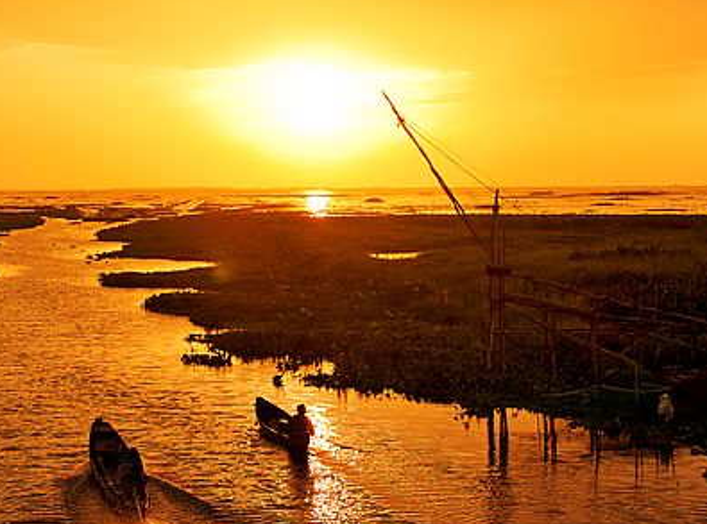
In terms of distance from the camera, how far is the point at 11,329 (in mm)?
45965

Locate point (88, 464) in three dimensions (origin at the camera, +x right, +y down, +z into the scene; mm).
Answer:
(-6778, 5183, 24552)

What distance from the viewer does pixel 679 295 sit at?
4140cm

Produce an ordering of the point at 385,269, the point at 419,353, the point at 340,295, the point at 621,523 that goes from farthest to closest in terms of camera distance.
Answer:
the point at 385,269
the point at 340,295
the point at 419,353
the point at 621,523

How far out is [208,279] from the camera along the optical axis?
64.1 m

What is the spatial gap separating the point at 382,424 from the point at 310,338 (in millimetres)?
11849

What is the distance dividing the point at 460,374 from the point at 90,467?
14.5m

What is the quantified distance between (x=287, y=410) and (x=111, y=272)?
43.7 m

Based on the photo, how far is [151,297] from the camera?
2244 inches

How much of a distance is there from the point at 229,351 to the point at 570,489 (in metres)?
19.9

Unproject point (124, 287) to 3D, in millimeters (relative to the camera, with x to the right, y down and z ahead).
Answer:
(-15152, 1697, 63498)

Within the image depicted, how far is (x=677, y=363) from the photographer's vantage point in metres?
34.2

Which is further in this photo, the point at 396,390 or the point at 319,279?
the point at 319,279

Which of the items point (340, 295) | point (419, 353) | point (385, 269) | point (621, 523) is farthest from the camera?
point (385, 269)

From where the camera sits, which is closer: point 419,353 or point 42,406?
point 42,406

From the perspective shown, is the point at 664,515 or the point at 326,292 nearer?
the point at 664,515

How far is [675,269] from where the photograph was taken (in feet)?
177

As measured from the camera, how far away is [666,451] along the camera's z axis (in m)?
26.5

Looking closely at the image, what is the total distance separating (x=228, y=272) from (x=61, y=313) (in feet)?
58.5

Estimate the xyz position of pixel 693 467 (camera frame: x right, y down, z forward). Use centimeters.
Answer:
(830, 508, 2511)

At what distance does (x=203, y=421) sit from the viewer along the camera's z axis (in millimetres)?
29435

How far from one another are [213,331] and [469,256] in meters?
26.6

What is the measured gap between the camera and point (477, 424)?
29.2 metres
